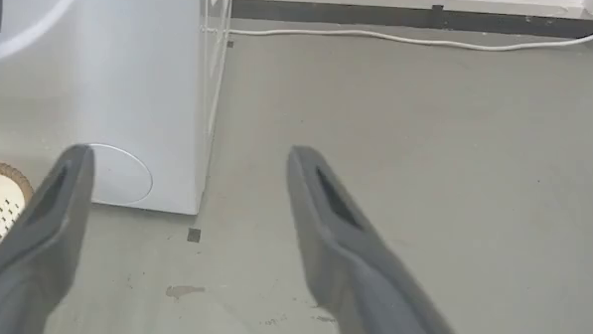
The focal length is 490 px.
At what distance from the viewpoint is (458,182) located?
30.18 inches

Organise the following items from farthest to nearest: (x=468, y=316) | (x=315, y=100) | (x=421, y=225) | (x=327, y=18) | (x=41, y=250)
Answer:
(x=327, y=18)
(x=315, y=100)
(x=421, y=225)
(x=468, y=316)
(x=41, y=250)

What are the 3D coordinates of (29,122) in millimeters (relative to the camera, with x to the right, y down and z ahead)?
(-296, -48, 493)

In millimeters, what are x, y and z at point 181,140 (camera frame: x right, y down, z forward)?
(-124, -28, 516)

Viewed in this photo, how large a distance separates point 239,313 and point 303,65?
0.504 m

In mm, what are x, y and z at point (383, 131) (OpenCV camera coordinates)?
(133, -57, 822)

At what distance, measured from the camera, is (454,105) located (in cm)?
88.9

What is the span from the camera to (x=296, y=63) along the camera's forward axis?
92.2cm

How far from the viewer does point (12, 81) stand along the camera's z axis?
0.450 metres

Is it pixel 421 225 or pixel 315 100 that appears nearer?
pixel 421 225

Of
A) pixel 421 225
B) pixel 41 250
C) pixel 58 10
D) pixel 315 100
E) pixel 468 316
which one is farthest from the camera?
pixel 315 100

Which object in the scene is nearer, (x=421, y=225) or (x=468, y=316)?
(x=468, y=316)

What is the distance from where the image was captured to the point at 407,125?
0.839 metres

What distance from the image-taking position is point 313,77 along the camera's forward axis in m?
0.902

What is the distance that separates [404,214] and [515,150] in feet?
0.770

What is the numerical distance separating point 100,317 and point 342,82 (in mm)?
572

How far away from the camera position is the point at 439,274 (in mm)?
656

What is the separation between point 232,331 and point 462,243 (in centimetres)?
32.2

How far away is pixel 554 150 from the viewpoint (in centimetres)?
84.2

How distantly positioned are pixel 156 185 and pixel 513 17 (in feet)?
2.590

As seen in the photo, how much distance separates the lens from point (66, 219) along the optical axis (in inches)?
3.24

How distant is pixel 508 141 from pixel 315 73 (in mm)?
322

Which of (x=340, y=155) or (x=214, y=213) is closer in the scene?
(x=214, y=213)
